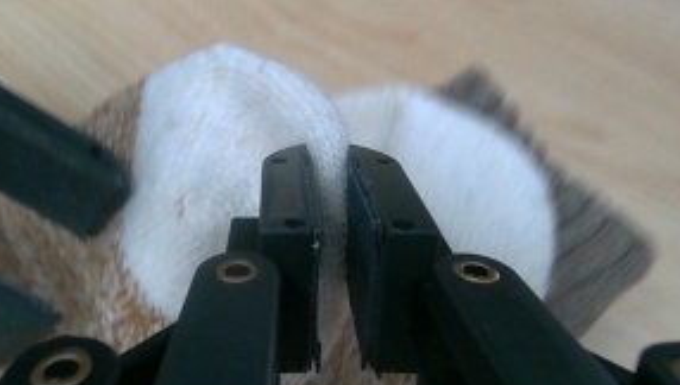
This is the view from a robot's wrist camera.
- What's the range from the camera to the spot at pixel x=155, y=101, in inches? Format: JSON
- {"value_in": 4.2}
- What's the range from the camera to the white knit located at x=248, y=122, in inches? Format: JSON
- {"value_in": 3.9}
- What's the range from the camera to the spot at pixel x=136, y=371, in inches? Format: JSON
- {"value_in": 2.3}
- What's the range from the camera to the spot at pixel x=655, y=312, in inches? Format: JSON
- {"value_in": 7.2}
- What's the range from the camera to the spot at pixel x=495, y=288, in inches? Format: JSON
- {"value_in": 2.7}
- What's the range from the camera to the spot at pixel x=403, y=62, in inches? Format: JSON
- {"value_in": 9.6}
